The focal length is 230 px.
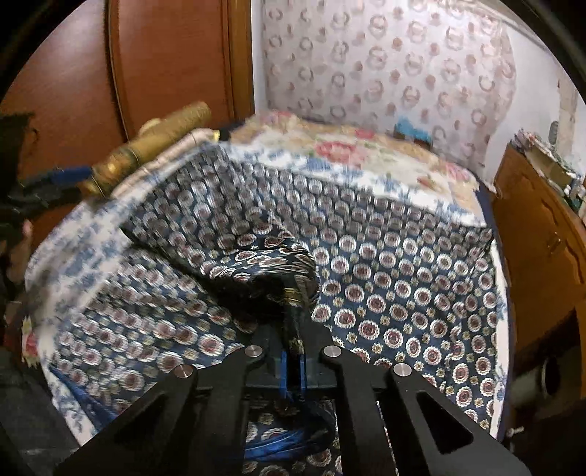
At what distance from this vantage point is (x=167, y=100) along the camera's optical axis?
2.586 ft

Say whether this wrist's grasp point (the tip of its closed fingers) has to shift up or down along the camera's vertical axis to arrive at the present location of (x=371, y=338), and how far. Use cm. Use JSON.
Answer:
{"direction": "down", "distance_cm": 3.7}

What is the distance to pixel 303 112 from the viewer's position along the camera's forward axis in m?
1.92

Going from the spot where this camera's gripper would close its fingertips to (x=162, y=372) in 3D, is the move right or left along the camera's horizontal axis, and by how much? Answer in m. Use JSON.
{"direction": "left", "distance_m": 0.108}

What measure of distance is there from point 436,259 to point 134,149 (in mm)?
485

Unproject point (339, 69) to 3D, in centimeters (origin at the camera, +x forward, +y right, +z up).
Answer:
(146.4, 42.4, 157.2)

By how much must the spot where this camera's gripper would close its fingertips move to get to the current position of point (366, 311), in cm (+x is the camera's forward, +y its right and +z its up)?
(6.2, 6.6, -1.7)

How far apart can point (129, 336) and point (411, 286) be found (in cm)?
28.4

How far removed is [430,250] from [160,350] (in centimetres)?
29.8

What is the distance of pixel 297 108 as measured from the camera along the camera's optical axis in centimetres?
191.2

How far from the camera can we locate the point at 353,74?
4.749ft

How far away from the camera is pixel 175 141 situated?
0.36 meters

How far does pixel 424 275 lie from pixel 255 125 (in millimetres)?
1335

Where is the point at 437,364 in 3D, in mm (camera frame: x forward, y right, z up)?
(152, 130, -100)

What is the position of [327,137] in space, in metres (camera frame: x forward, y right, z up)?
(1.166, 0.208, 0.647)

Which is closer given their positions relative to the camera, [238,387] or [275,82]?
[238,387]

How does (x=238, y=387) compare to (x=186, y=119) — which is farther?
(x=186, y=119)

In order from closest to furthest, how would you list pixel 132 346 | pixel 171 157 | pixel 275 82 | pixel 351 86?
pixel 132 346, pixel 171 157, pixel 351 86, pixel 275 82

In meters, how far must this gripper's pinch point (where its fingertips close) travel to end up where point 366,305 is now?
0.10

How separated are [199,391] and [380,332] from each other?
16.1cm

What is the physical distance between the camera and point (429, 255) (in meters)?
0.23

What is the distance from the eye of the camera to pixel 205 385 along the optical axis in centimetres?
6.1

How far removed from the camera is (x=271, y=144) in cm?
108.4

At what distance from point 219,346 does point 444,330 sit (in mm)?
204

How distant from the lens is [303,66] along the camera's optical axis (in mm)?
1572

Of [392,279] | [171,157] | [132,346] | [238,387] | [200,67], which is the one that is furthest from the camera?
[200,67]
